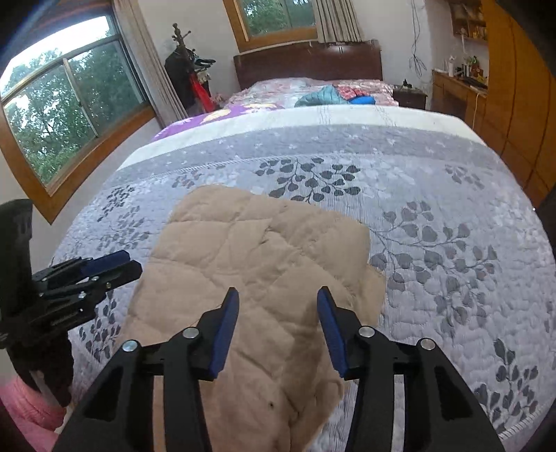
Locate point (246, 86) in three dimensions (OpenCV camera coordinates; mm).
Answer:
(-391, -1891, 2175)

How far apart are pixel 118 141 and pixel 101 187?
1.012 meters

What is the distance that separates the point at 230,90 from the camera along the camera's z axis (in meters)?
2.234

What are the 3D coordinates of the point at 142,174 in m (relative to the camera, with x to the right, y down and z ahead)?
(-0.434, -0.199, 0.565)

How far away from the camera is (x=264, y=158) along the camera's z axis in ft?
1.378

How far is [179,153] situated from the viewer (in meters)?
0.576

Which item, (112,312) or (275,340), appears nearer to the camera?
(275,340)

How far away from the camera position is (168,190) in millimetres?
446

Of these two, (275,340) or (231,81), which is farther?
(231,81)

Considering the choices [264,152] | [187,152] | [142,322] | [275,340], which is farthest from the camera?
[187,152]

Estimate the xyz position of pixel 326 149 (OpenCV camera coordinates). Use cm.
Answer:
(9.6, -17.3, 39.3)

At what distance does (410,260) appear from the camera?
0.705 ft

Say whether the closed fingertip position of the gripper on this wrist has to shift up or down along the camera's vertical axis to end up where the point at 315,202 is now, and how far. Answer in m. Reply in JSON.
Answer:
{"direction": "up", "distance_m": 0.086}

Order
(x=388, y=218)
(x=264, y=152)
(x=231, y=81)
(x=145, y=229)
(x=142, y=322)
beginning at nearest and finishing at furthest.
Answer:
1. (x=142, y=322)
2. (x=388, y=218)
3. (x=145, y=229)
4. (x=264, y=152)
5. (x=231, y=81)

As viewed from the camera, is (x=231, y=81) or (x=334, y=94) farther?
(x=231, y=81)

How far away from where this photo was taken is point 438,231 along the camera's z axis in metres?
0.226

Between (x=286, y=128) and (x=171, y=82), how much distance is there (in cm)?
189.1

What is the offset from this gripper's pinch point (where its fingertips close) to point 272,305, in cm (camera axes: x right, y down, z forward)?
(-0.5, 1.0, 1.2)

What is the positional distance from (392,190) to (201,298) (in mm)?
296

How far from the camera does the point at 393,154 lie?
1.124ft

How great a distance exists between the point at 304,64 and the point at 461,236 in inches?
101.47

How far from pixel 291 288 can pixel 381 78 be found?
2.705 metres

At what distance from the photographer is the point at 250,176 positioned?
389 millimetres

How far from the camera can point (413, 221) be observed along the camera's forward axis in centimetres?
24.6

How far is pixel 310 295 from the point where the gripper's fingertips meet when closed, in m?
0.023

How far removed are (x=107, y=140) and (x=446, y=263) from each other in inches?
78.93

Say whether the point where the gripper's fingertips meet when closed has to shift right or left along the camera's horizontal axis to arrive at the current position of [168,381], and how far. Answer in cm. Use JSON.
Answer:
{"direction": "left", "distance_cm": 3.5}
